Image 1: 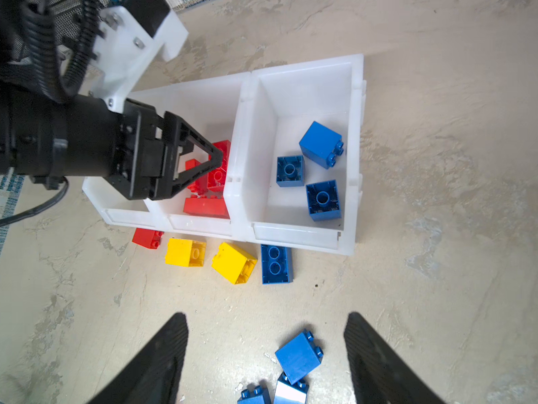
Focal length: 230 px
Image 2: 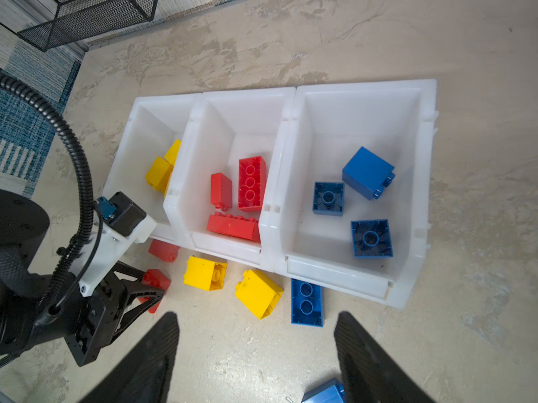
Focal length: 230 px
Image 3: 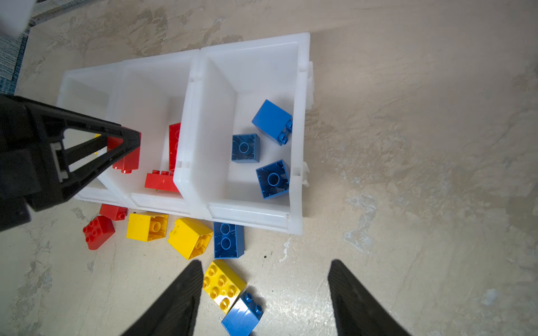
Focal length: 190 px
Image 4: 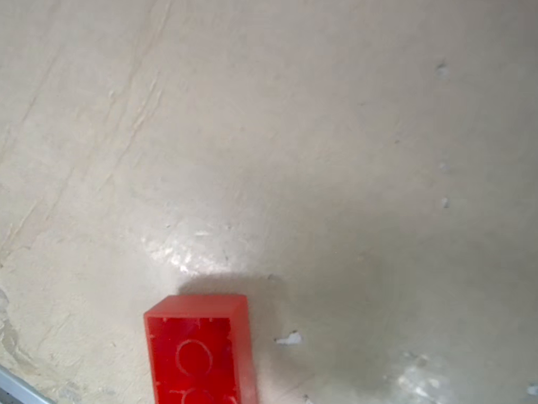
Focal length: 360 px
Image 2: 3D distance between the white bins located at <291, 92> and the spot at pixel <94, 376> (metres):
0.452
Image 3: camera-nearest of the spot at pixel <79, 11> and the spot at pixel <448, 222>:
spot at pixel <448, 222>
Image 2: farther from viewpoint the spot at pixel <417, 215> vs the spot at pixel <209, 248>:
spot at pixel <209, 248>
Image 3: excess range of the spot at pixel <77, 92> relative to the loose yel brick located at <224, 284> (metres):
0.074
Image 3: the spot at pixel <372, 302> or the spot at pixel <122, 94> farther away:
spot at pixel <122, 94>
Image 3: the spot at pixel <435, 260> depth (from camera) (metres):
0.188
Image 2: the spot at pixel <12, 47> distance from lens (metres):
0.493
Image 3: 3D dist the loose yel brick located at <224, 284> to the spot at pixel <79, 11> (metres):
0.659
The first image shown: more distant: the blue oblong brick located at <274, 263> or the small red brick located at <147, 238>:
small red brick
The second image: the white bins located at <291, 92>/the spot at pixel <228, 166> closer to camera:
white bins located at <291, 92>
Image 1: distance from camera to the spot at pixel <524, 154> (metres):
0.227
